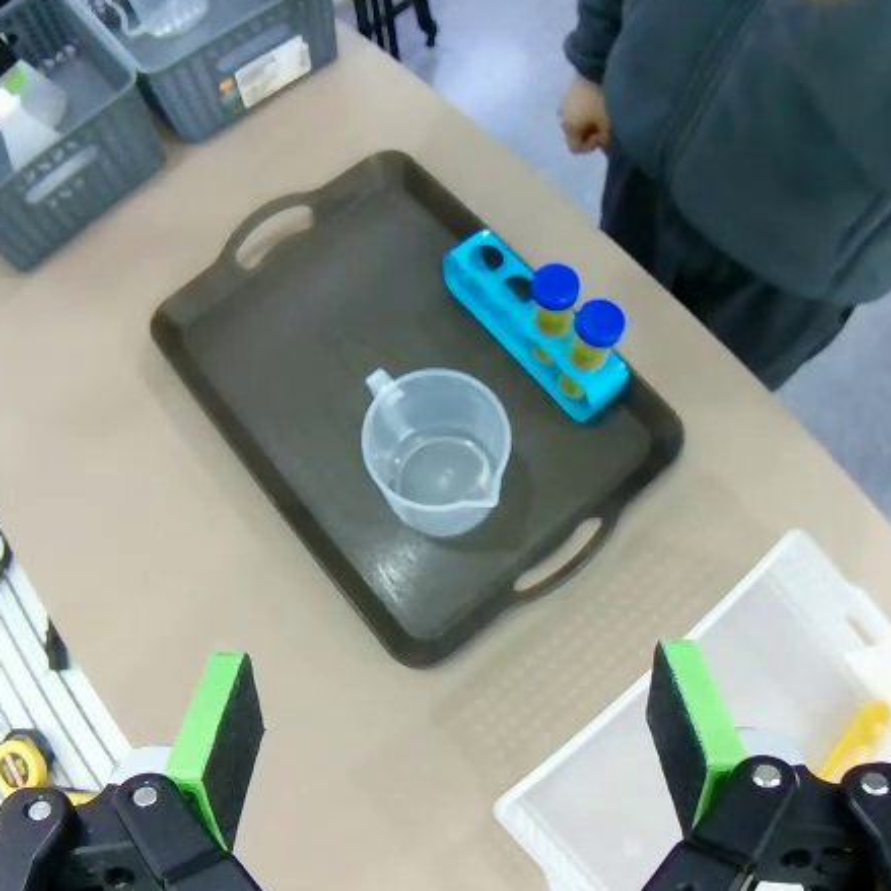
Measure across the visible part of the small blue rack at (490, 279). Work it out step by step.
Real span ≈ 17.4 cm
Opposite edges: (457, 248), (612, 403)
Span in pixels = √((612 - 457)² + (403 - 248)²) = 219 px
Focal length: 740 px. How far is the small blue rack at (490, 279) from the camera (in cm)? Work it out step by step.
Distance = focal length · real span / span in pixels = 740 · 17.4 / 219 = 58.8 cm
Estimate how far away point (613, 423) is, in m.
0.587
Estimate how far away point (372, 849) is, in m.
0.497
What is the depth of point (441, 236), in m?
0.649
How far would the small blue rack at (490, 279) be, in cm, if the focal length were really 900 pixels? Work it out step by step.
Distance = focal length · real span / span in pixels = 900 · 17.4 / 219 = 71.5 cm
